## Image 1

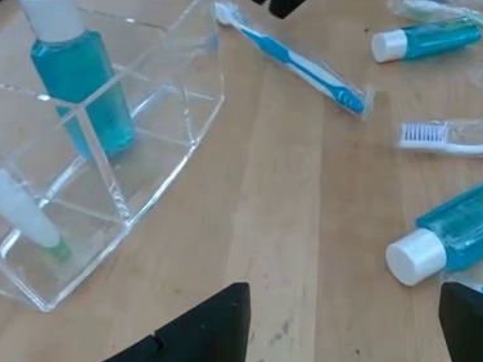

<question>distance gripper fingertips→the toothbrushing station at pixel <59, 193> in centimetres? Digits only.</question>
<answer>20.0</answer>
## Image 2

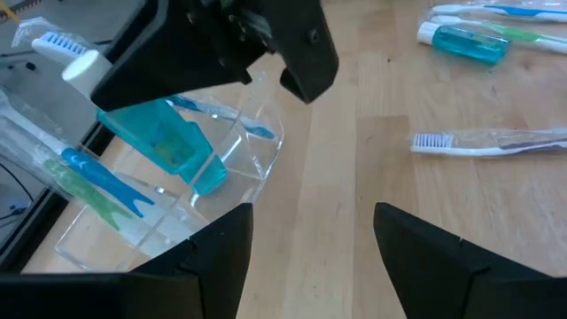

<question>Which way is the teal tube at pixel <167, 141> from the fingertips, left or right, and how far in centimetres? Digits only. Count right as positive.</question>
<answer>-9.3</answer>
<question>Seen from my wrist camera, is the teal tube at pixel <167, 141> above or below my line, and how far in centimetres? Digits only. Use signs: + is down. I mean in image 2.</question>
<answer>-0.1</answer>
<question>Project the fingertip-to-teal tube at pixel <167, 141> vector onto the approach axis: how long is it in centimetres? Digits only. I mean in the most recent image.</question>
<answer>9.5</answer>
